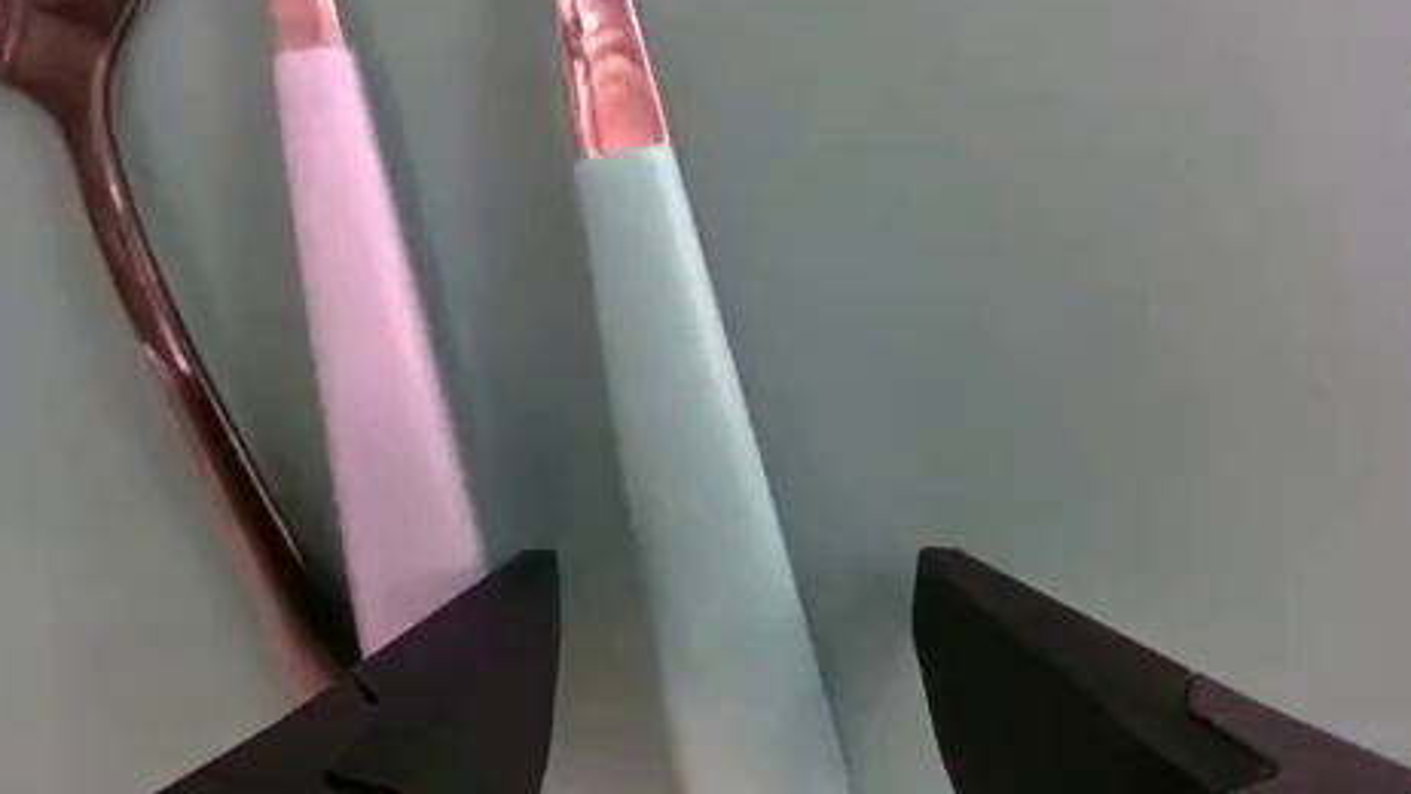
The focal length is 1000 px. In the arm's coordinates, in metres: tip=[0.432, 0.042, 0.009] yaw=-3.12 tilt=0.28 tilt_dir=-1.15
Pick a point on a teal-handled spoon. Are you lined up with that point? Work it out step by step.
Teal-handled spoon: at (688, 413)
Spot straight below the gripper: (765, 607)
Offset right in the picture ~ -0.009 m
Offset up in the picture ~ 0.021 m
Picture right, in the arm's axes = (cos(yaw), sin(yaw)) = (cos(-3.12), sin(-3.12)) = (-1.000, -0.022)
Picture up, in the arm's axes = (-sin(yaw), cos(yaw)) = (0.022, -1.000)
Move = offset right * picture right + offset up * picture up = -0.009 * (-1.000, -0.022) + 0.021 * (0.022, -1.000) = (0.009, -0.021) m
Target = tip + move = (0.432, 0.042) + (0.009, -0.021) = (0.441, 0.021) m
Length of the move = sqrt(0.009**2 + (-0.021)**2) = 0.023 m
Lined up (within 0.02 m)? 0.023 >= 0.02, so no
